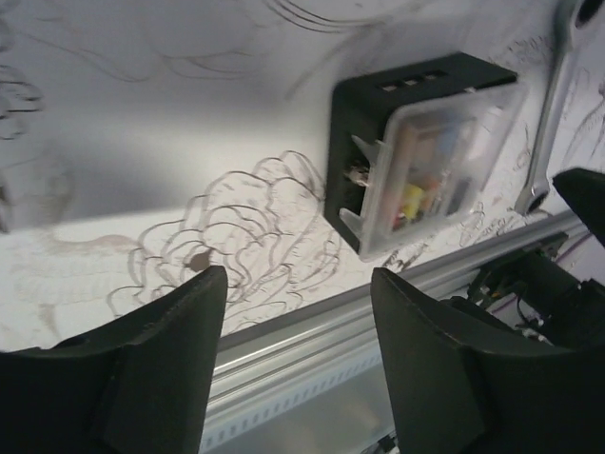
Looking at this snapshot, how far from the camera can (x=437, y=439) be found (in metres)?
0.079

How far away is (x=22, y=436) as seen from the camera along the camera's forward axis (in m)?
0.048

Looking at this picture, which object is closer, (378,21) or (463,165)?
(378,21)

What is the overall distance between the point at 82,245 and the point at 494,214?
34.6cm

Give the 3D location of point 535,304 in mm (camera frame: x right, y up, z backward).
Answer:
(289, -96, -458)

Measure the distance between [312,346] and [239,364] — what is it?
2.89 inches

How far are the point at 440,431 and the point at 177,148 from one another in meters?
0.127

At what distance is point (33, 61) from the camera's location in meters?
0.105

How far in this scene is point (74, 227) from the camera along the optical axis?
0.142m

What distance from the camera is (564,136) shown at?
0.337 metres

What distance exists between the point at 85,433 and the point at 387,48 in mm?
175

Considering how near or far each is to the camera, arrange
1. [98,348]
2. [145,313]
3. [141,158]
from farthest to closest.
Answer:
[141,158] → [145,313] → [98,348]

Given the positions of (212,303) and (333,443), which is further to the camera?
(333,443)

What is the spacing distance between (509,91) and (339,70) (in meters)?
0.083

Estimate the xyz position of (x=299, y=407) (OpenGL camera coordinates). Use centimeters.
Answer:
(-0.4, -18.8, -38.4)

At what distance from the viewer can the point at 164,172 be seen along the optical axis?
14.8cm

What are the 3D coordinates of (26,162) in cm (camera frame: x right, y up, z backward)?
(-9.0, 2.1, -12.0)

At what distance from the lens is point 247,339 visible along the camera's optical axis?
26.9cm

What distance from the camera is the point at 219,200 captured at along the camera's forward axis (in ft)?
0.561

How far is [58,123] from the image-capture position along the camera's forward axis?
0.118 metres

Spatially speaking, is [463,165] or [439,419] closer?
[439,419]

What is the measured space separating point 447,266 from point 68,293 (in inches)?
13.05

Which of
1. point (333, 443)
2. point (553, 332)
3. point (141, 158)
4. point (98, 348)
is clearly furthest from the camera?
point (333, 443)
